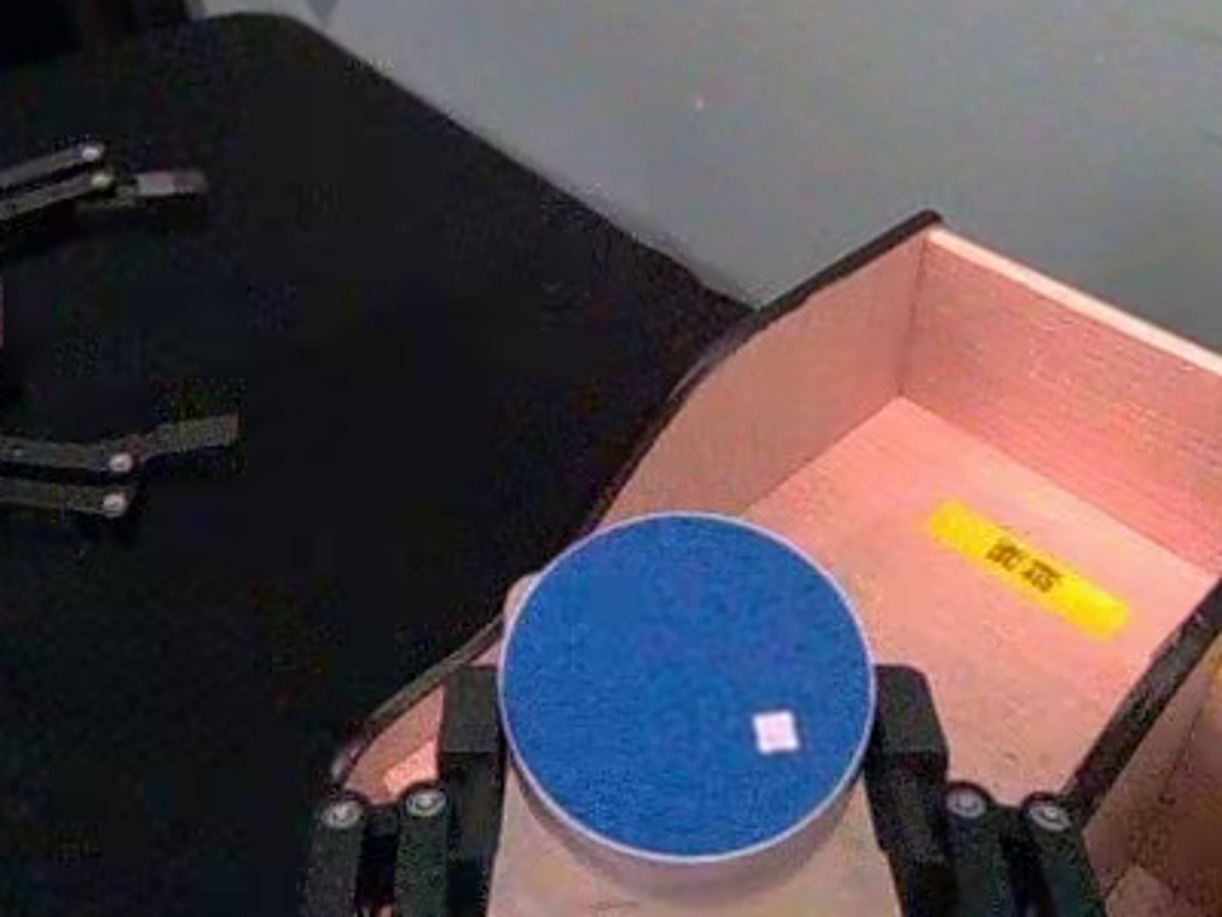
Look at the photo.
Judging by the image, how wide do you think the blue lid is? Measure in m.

Somewhere near 0.044 m.

